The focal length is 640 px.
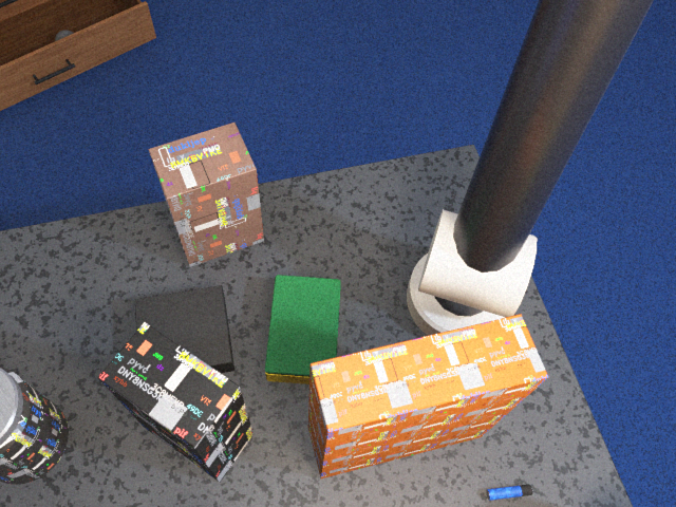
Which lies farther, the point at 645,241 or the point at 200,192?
the point at 645,241

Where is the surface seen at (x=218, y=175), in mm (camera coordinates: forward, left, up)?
(637, 121, 78)

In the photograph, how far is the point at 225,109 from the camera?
1.853 metres

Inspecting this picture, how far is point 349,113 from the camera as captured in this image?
6.122ft

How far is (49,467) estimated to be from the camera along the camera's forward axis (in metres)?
0.624

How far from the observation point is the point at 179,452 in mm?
646

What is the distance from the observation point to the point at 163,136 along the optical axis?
179.5 cm

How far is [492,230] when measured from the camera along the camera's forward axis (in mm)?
576

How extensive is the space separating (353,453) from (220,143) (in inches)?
13.16

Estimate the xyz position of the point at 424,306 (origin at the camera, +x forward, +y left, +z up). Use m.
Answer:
(0.705, -0.094, -0.059)

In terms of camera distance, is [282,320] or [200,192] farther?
[282,320]

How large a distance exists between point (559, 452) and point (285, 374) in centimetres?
29.5

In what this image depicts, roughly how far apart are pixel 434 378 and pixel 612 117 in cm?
166.7

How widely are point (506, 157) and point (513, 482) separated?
0.341 meters

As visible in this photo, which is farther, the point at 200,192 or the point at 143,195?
the point at 143,195

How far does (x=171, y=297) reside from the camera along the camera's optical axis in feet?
2.299

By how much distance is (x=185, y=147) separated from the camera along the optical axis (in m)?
0.652
